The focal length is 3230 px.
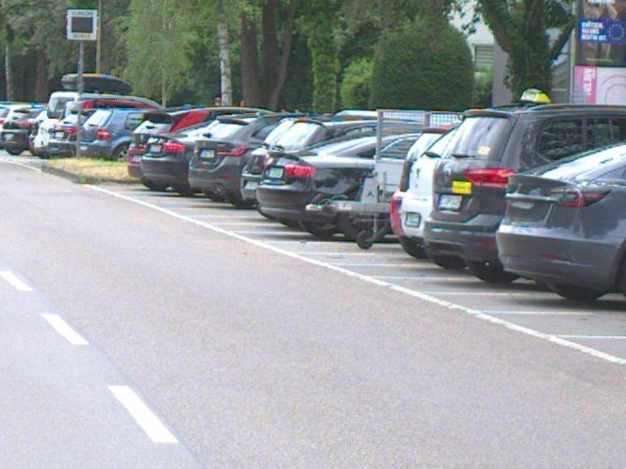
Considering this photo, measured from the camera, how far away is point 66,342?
20556 mm

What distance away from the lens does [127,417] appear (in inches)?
622

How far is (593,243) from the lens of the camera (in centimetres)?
2564

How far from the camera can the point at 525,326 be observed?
23.6 meters

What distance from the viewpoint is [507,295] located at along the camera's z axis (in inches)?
1090

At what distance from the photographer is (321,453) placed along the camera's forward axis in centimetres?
1451

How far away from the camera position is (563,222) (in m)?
25.9

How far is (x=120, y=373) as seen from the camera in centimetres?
1828

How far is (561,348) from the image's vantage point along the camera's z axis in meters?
21.5
